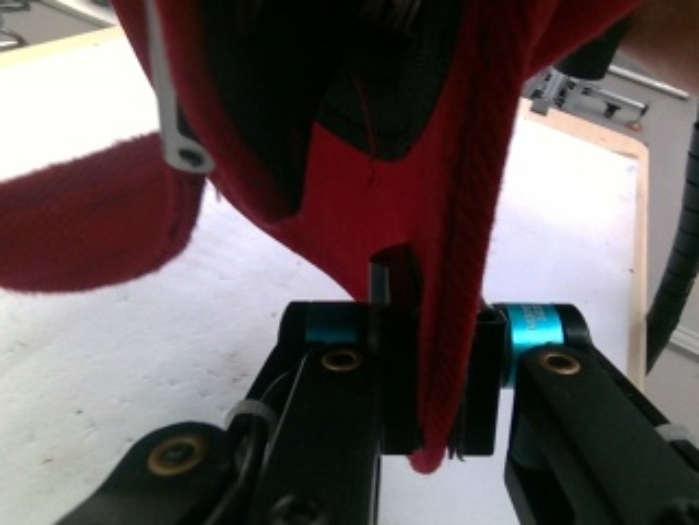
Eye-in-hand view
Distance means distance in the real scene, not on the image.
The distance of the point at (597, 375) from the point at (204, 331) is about 20.2 cm.
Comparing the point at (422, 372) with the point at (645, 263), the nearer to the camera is the point at (422, 372).
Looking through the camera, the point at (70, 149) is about 33.3 cm away.
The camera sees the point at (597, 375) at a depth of 6.9 cm.
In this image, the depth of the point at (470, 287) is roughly 6.9 cm.
